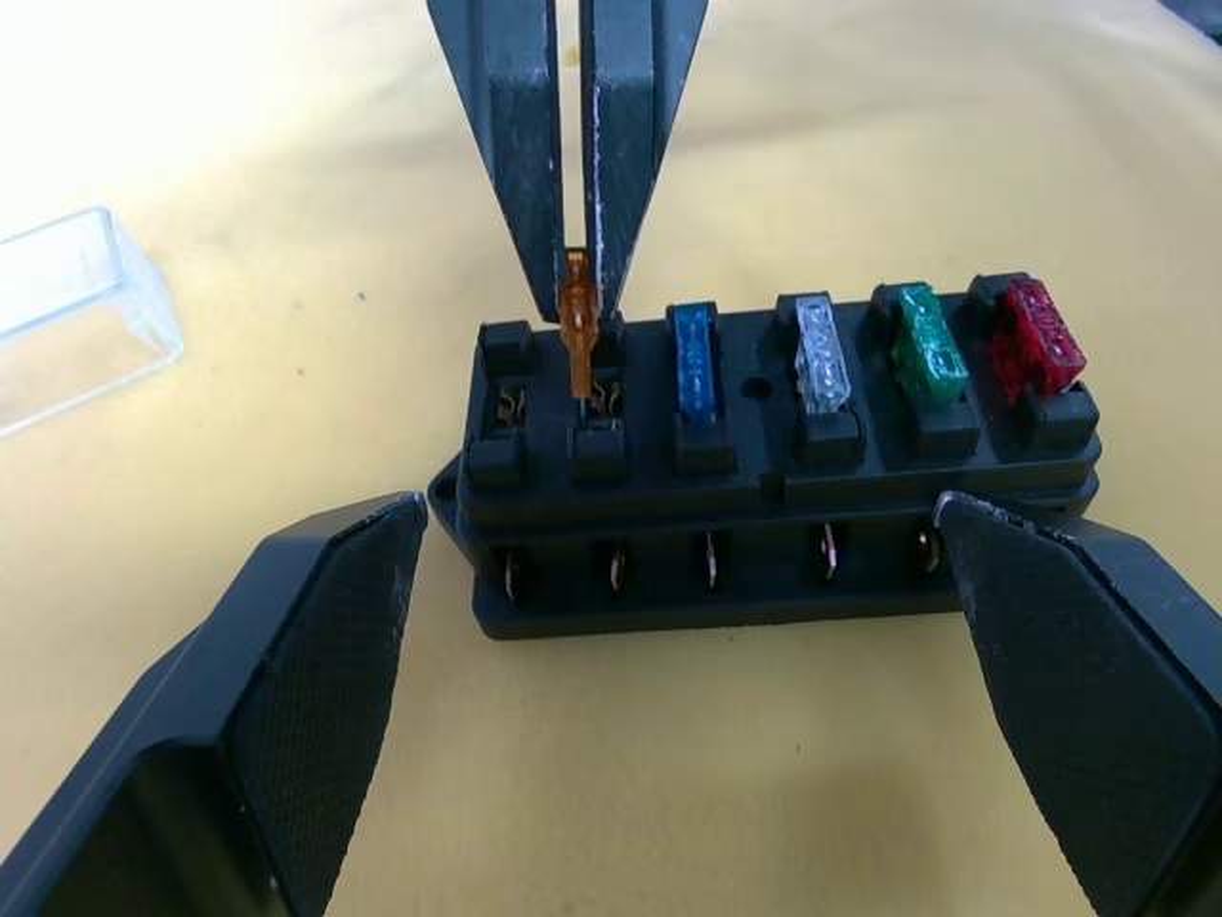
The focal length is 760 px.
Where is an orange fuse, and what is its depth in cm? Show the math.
Location: (579, 318)
Endpoints: (579, 249), (579, 398)
Size in pixels = 398 - 249 = 149 px
Physical size ≈ 2.2 cm
Distance from the camera = focal length · physical size / size in pixels = 760 · 2.2 / 149 = 11.2 cm
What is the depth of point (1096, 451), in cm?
10.3
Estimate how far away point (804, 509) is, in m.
0.109
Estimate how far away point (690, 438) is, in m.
0.104
